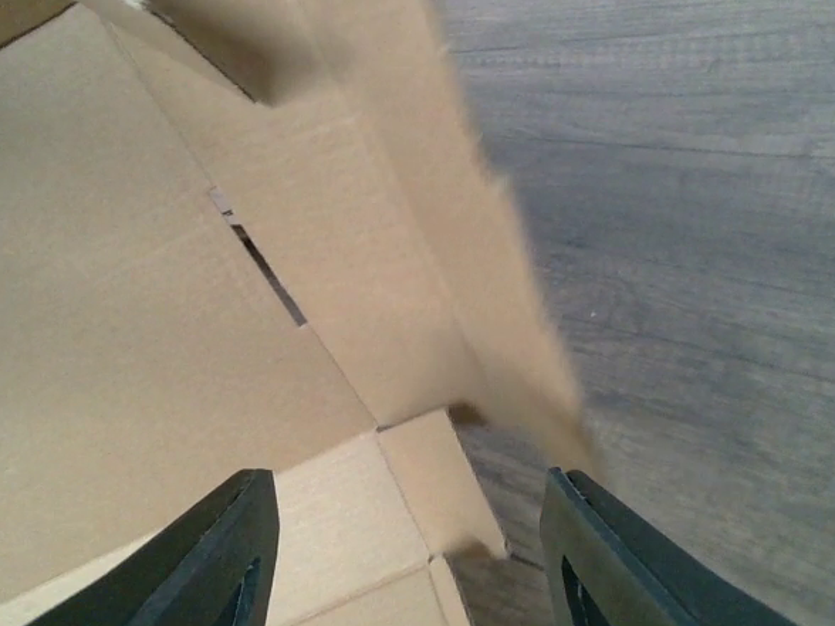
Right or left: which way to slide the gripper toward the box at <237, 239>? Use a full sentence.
Relative to the gripper, the box at <237, 239> is on the left.
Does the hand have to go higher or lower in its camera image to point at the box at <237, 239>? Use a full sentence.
Pointing the TCP at the box at <237, 239> means moving it in the image up.
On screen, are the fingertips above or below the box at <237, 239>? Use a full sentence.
The fingertips appear below the box at <237, 239> in the 2D image.
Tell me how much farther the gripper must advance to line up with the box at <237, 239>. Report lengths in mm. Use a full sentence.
Along where the gripper points, the separation between its tips and the box at <237, 239> is 110 mm.
